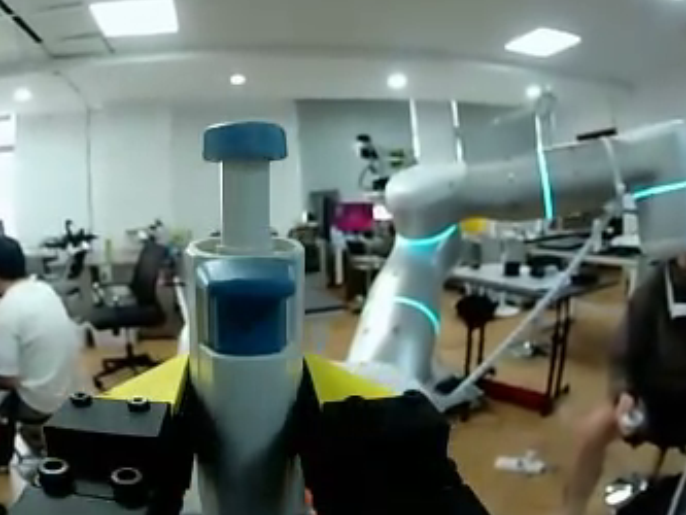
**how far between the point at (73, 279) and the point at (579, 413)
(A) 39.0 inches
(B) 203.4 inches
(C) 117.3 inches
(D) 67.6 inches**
(C)

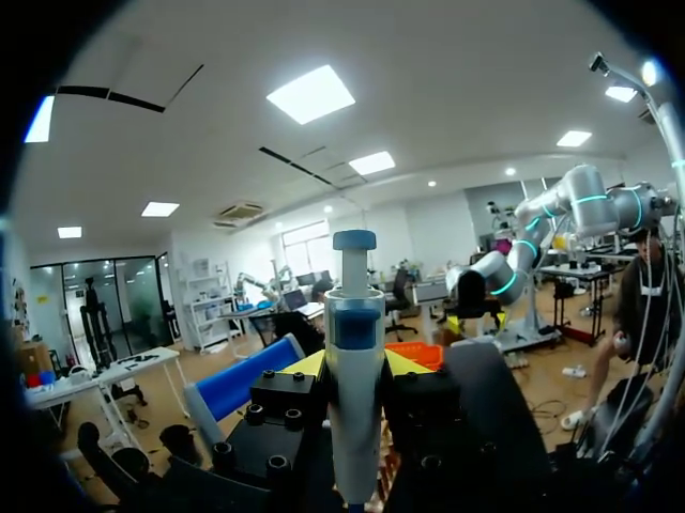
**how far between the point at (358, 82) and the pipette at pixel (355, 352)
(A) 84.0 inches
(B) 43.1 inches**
(A)

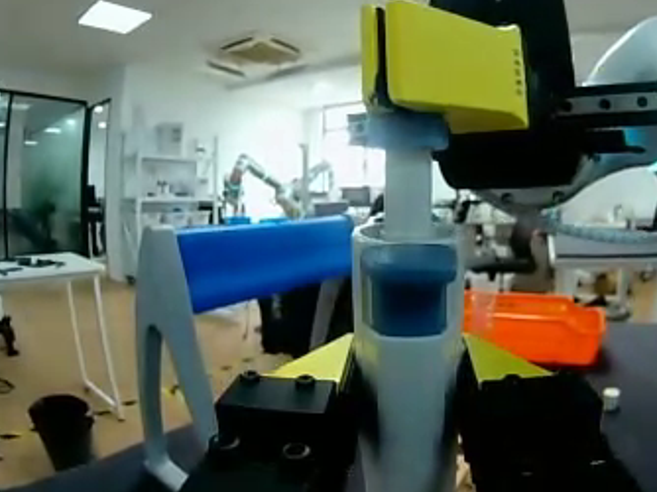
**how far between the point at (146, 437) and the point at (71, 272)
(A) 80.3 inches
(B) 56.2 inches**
(B)

